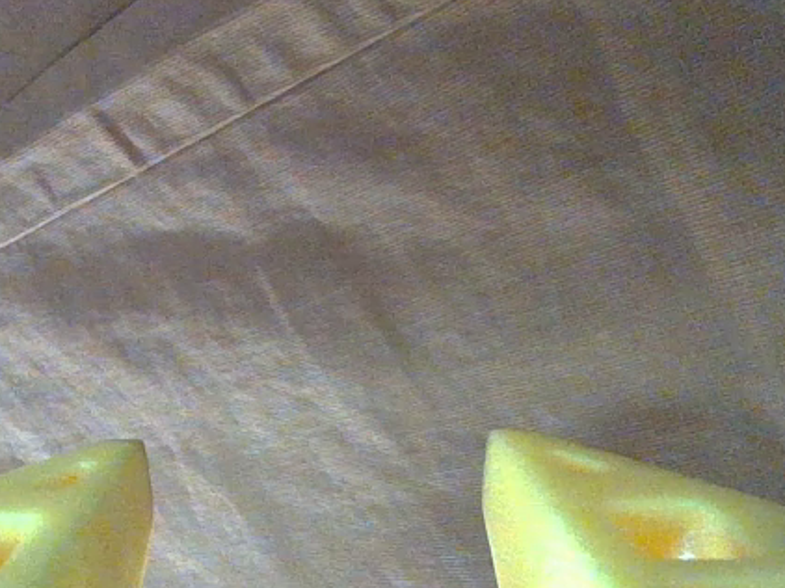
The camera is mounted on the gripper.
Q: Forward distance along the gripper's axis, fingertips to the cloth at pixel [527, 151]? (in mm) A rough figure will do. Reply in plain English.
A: Depth-wise, along the approach, the cloth at pixel [527, 151] lies in front of the fingers by 51 mm.
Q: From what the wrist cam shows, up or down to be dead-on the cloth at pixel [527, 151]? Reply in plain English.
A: To face the cloth at pixel [527, 151] head-on, the arm should shift in its camera frame up.
